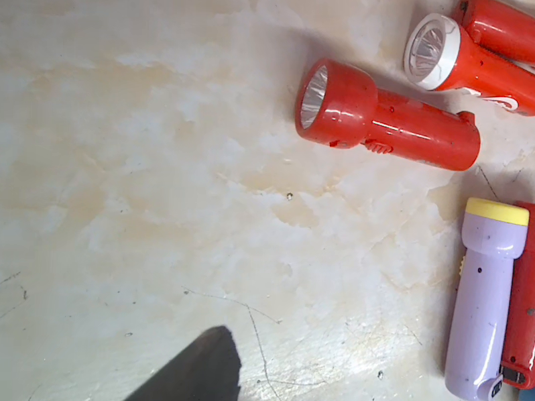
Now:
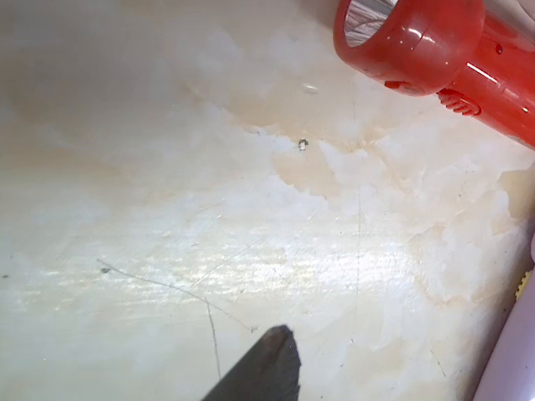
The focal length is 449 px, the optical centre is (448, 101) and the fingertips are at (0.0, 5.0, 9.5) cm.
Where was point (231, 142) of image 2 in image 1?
[246, 202]
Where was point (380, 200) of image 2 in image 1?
[346, 223]
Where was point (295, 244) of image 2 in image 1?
[296, 260]
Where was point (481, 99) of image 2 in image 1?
[390, 142]
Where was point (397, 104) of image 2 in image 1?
[344, 159]
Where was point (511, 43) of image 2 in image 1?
[403, 105]
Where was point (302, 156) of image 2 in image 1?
[290, 203]
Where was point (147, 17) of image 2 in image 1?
[191, 141]
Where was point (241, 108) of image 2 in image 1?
[249, 181]
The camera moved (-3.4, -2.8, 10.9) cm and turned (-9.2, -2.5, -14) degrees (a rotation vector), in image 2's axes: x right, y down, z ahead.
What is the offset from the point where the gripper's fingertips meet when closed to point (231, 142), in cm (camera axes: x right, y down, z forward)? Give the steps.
Match in image 1: (246, 202)
Lens distortion: small, but non-square pixels can throw off triangulation
Depth ≈ 14.7 cm
Right of the camera = (x - centre x) · depth / focal length = (231 - 448) · 14.7 / 449 = -7.1 cm
Down from the camera = (y - centre y) · depth / focal length = (142 - 101) · 14.7 / 449 = 1.3 cm
Offset = (right, down, depth) - fingertips = (-7.1, 1.3, 14.7) - (0.0, 5.0, 9.5) = (-7.1, -3.7, 5.2) cm
Is that point where the fingertips would close? no
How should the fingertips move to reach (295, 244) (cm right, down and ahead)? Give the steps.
Match in image 1: (296, 260)
Lens distortion: small
Corrected for the turn = (296, 260) rotated by (9.2, 2.5, 14) degrees = (299, 145)
Parallax in y = 145 - 244 = -99 px
Pixels from centre = 145 - 101 = 44 px
Depth = (focal length · move down - pixels from centre · move ahead) / parallax = (449 · (-2.8) - 44 · 10.9) / (-99) = (-1257.2 - 479.6) / (-99) = -1736.8 / (-99) = 17.5 cm
Right of the camera ≈ -6.0 cm
Down from the camera ≈ 5.3 cm
Offset = (right, down, depth) - fingertips = (-6.0, 5.3, 17.5) - (0.0, 5.0, 9.5) = (-6.0, 0.3, 8.0) cm
Is that point where the fingertips would close? no
